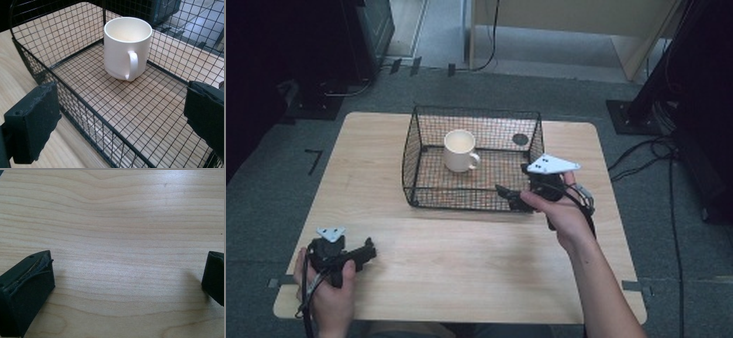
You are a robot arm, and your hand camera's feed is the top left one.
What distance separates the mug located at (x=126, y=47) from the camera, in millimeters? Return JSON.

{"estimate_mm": 245}

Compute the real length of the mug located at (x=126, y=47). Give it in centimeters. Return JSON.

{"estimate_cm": 11.6}

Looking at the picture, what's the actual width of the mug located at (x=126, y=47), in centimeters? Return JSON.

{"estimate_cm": 7.7}

